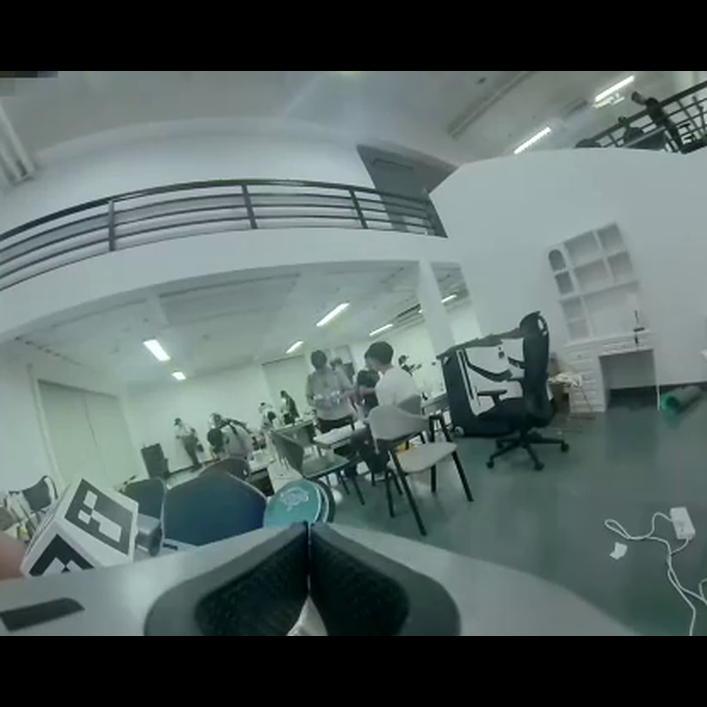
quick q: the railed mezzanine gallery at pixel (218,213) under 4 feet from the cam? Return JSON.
{"estimate": false}

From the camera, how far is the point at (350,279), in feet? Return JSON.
{"estimate_ft": 14.0}

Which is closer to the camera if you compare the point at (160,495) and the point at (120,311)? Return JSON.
{"estimate": "point at (160,495)"}

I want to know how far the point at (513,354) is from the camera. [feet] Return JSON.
{"estimate_ft": 10.6}

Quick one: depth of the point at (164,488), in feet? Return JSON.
{"estimate_ft": 3.5}

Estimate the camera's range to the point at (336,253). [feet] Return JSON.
{"estimate_ft": 10.1}

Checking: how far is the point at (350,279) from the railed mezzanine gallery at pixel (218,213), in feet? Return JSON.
{"estimate_ft": 7.3}

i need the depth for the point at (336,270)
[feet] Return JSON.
{"estimate_ft": 10.8}

